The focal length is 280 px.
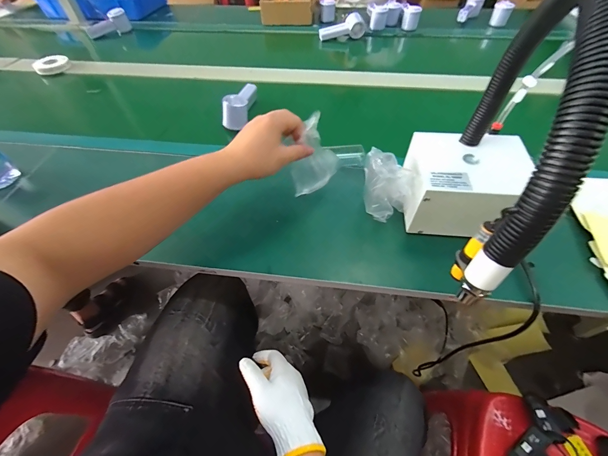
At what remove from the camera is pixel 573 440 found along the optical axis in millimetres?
518

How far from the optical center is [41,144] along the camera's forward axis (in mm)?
617

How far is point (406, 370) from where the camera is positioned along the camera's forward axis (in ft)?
3.162

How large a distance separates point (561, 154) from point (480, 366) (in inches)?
40.47

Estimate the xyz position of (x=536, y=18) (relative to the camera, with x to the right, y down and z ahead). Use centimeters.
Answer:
(24.0, -21.6, 29.0)

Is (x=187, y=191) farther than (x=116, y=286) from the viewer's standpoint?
No

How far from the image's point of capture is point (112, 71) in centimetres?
84.6

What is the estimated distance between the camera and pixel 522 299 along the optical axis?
1.290 ft

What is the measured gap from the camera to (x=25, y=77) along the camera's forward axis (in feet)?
2.719

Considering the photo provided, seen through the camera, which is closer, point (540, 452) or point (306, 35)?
point (540, 452)

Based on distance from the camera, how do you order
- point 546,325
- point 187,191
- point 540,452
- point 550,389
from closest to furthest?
point 187,191 → point 540,452 → point 550,389 → point 546,325

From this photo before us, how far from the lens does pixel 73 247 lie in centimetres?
31.3

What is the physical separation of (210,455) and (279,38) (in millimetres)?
1280

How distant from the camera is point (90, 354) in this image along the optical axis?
1016mm

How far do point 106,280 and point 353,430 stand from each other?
1116 mm

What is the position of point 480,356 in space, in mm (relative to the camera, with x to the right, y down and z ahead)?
(625, 454, 994)

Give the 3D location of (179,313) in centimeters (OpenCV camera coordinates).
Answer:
(-21.9, 15.1, 49.3)

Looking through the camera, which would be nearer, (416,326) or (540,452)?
(540,452)

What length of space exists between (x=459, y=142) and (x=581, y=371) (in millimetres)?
1068

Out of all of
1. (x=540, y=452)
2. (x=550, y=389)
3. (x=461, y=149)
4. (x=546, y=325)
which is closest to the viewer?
(x=461, y=149)

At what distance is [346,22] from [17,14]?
1.424 m

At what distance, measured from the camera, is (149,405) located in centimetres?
40.7

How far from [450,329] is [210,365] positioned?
88.7 cm
